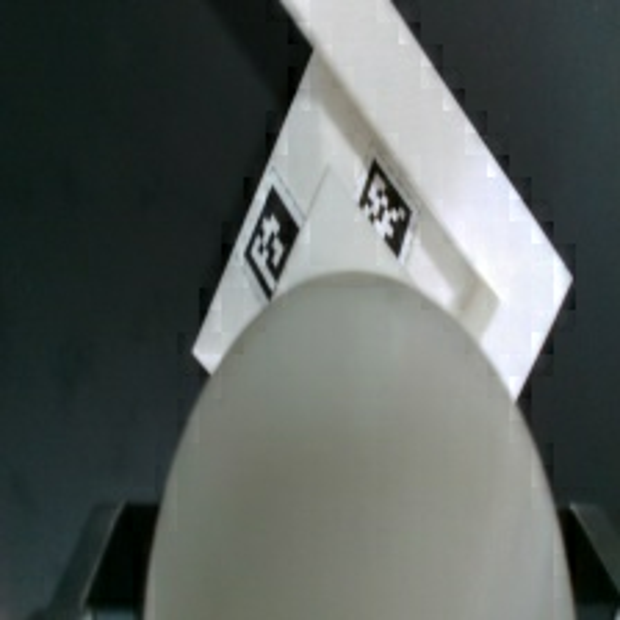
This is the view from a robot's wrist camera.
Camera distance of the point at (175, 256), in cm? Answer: roughly 18.6 centimeters
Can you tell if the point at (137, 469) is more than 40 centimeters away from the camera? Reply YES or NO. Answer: NO
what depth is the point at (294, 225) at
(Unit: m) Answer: roughly 0.166 meters
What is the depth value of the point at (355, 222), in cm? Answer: roughly 12.5 centimeters
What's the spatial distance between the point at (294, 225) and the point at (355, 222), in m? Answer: roughly 0.046 meters
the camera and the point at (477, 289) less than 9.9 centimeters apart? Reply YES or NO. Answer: NO
